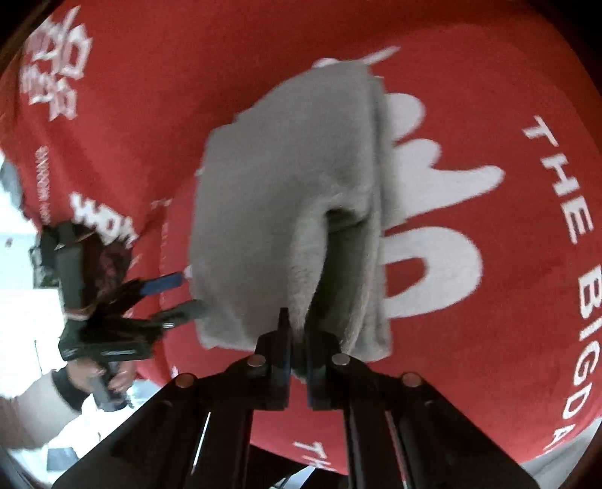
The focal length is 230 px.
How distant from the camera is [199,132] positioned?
1.086ft

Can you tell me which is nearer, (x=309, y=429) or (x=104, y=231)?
(x=309, y=429)

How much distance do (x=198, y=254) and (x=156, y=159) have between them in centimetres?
26.6

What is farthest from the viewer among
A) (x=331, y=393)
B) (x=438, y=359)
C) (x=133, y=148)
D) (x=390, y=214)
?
(x=133, y=148)

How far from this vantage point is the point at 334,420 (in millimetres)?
162

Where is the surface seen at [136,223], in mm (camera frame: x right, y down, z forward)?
(-463, -93, 552)

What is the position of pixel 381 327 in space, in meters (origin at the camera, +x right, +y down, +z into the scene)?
(0.058, 0.049, 0.145)

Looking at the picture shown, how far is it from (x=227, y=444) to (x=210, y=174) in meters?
0.288

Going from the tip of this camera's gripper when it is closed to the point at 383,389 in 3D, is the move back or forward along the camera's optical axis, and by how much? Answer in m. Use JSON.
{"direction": "back", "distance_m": 0.064}

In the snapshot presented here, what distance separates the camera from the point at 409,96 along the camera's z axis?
150mm

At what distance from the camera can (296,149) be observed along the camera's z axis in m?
0.192

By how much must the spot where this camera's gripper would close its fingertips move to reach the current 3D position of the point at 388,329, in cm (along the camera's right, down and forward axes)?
(6.2, 1.4, 1.5)

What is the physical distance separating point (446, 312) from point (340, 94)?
200mm

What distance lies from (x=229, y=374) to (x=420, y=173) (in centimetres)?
16.7

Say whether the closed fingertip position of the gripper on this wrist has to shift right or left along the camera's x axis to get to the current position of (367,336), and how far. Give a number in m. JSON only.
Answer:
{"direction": "right", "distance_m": 0.046}

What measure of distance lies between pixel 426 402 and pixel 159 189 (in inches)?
22.24

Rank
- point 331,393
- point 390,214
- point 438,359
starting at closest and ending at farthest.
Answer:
point 331,393 < point 438,359 < point 390,214

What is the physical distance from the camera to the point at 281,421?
0.198 m

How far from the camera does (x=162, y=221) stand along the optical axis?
495 mm

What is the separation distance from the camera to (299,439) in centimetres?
18.6

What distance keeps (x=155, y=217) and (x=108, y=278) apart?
376 millimetres

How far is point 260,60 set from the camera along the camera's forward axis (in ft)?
0.717

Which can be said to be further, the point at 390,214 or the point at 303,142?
the point at 303,142

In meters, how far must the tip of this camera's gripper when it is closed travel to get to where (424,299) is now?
0.083

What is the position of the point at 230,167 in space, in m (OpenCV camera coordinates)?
(-0.075, -0.102, 0.246)

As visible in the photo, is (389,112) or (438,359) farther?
(389,112)

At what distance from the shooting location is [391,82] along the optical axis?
16.2 centimetres
